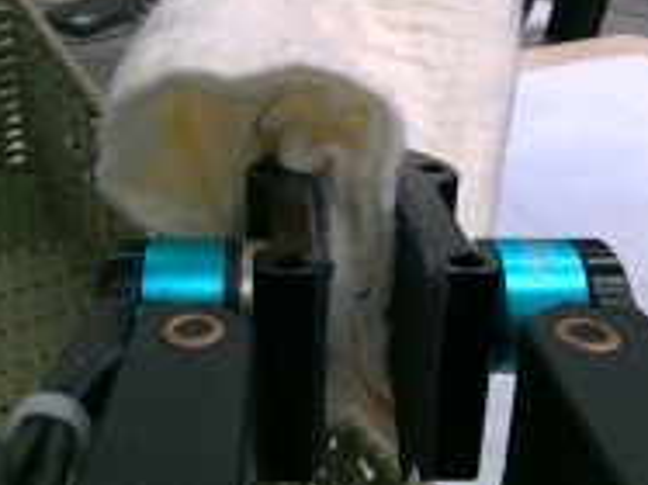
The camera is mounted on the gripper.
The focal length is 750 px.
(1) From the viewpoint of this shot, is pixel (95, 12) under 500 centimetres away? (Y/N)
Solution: Y
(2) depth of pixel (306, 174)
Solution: 9.3 centimetres
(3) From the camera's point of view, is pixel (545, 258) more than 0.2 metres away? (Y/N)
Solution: N
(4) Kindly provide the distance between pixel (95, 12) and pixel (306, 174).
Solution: 241.5 centimetres
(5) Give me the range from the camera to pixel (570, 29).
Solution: 158.1 centimetres
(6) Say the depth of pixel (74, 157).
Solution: 35.1 centimetres
